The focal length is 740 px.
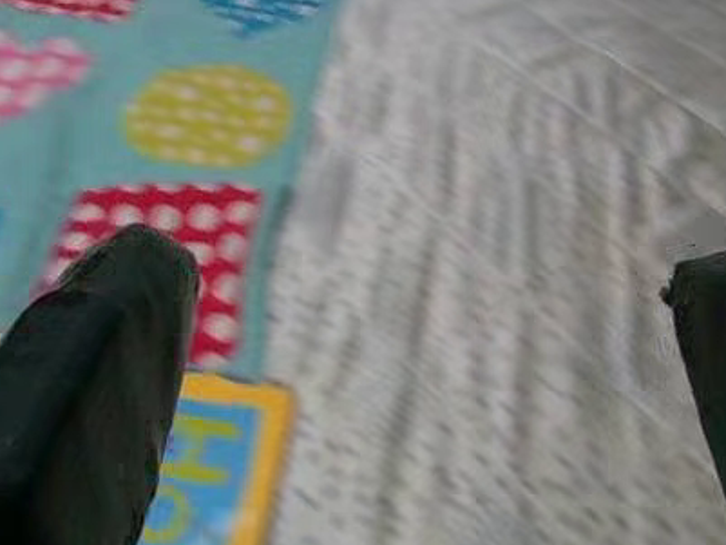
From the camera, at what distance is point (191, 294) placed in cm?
10.2

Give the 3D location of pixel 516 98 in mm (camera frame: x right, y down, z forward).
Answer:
(138, -155, 653)

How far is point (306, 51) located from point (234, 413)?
0.372 m

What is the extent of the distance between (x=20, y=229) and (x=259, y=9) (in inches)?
12.91

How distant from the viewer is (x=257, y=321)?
473mm

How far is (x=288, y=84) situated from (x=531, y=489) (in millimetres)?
390

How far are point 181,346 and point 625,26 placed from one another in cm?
76.4

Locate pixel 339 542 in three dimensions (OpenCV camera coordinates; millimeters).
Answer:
(-12, 142, 395)

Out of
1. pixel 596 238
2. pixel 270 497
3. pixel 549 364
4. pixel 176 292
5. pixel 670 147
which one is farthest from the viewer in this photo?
pixel 670 147

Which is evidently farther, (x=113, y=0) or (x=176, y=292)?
(x=113, y=0)

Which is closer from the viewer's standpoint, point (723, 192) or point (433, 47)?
point (723, 192)

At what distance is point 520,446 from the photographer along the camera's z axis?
0.438 metres

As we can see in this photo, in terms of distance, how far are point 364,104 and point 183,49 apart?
17.2 cm

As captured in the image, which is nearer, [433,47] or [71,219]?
[71,219]

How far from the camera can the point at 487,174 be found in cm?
58.4

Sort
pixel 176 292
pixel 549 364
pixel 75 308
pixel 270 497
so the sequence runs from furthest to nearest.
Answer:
pixel 549 364, pixel 270 497, pixel 176 292, pixel 75 308

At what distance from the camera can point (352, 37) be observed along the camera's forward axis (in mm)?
692

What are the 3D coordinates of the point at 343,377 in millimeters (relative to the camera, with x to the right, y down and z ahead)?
(-12, 65, 458)

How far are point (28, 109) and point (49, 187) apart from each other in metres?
0.096

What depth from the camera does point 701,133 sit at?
643mm

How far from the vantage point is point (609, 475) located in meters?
0.430

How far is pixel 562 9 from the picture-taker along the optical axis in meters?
0.758

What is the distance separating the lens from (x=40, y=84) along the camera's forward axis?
1.992 ft
